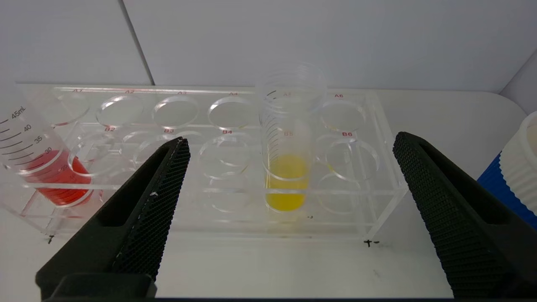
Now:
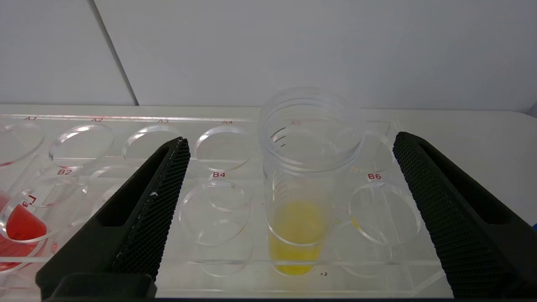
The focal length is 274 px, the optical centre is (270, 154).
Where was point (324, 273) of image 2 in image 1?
[311, 217]
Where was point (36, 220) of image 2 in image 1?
[85, 169]
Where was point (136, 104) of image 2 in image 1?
[153, 84]
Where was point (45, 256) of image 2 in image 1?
[92, 197]
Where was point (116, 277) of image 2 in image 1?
on the gripper
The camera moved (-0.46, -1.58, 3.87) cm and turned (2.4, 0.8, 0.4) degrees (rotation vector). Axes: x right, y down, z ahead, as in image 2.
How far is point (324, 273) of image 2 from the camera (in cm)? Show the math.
In image 1: (311, 217)
Lens distortion: small
Corrected for the turn = (311, 217) rotated by (-2.4, -0.8, -0.4) degrees = (308, 229)
Parallax in y = 229 - 273 = -44 px
Pixels from centre = 229 - 154 = 75 px
Depth = (focal length · move down - pixels from centre · move ahead) / parallax = (274 · (-1.58) - 75 · 3.87) / (-44) = (-432.92 - 290.25) / (-44) = -723.17 / (-44) = 16.4 cm
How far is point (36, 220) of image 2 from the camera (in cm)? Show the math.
In image 1: (85, 169)
Lens distortion: small
Corrected for the turn = (85, 169) rotated by (-2.4, -0.8, -0.4) degrees = (79, 182)
Parallax in x = 79 - 36 = 43 px
Pixels from centre = 79 - 270 = -191 px
Depth = (focal length · move right - pixels from centre · move ahead) / parallax = (274 · (-0.46) - (-191) · 3.87) / 43 = (-126.04 - (-739.17)) / 43 = 613.13 / 43 = 14.3 cm
